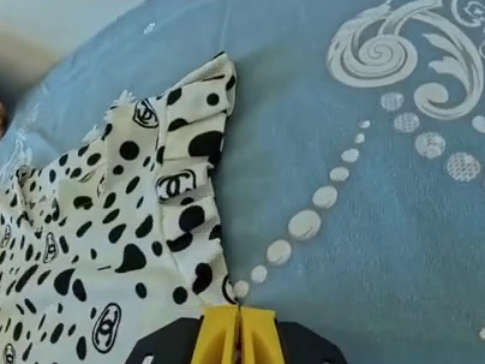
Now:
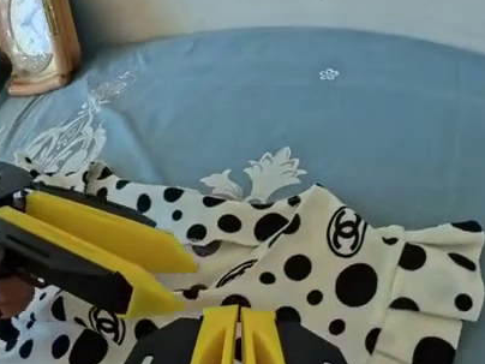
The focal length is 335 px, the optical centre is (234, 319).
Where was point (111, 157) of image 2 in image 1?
[35, 162]
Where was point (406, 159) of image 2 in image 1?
[193, 48]
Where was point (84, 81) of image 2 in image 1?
[13, 124]
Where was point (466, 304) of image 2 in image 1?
[215, 99]
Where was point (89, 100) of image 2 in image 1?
[18, 135]
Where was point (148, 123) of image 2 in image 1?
[52, 127]
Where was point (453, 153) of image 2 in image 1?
[225, 24]
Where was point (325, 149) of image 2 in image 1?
[146, 76]
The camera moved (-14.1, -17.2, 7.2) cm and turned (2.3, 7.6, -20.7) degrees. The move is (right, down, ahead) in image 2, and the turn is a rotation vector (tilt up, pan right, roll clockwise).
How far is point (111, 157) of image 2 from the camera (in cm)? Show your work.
Same point in image 1: (35, 162)
Lens distortion: too large to triangulate
Depth by eye ≈ 42.4 cm
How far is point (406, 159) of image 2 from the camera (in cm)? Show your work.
Same point in image 1: (193, 48)
Lens distortion: too large to triangulate
Depth by eye ≈ 27.5 cm
